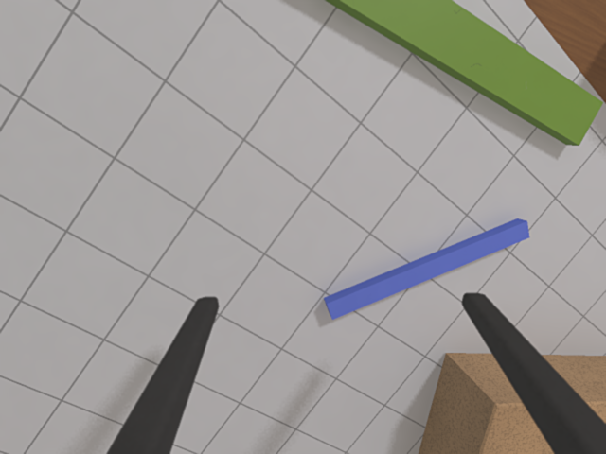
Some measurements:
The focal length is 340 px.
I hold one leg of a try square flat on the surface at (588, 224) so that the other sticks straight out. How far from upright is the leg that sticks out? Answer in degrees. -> 0 deg
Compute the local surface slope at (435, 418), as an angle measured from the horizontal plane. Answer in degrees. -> 90 deg
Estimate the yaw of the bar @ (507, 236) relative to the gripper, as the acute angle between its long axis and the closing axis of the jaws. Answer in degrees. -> 18 deg
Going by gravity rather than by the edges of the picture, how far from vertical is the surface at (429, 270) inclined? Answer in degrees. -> 90 deg
